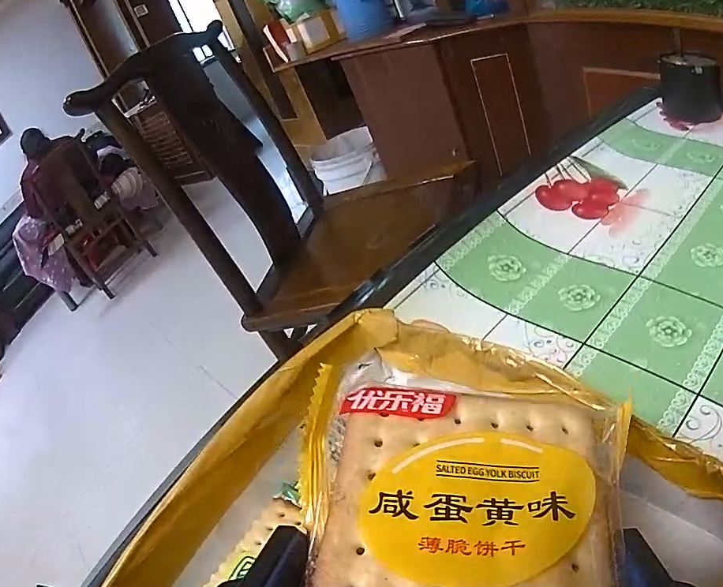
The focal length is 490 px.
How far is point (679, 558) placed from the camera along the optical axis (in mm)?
118

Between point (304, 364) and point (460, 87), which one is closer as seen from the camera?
point (304, 364)

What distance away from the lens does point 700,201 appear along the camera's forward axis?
10.18 inches

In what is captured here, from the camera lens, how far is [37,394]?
2.375 meters

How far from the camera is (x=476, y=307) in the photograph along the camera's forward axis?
25.4cm

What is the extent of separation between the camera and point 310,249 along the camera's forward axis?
97.2 cm

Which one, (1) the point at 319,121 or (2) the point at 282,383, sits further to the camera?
(1) the point at 319,121

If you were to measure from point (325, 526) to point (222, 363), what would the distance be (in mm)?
1687

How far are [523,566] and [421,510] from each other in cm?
2.6

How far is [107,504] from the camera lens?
143.7 centimetres

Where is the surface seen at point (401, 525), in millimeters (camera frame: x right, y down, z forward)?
(8, 50, 97)

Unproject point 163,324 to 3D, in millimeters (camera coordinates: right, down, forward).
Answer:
(-935, 104, 2165)

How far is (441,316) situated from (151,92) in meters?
0.745

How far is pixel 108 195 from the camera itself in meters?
2.693

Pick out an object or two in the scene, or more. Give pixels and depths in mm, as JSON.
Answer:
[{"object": "egg-yolk biscuit pack", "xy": [466, 509], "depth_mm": 97}]

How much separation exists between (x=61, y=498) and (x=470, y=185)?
188.2 cm

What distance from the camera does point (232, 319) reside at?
6.236 ft

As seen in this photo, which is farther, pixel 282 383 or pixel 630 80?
pixel 630 80
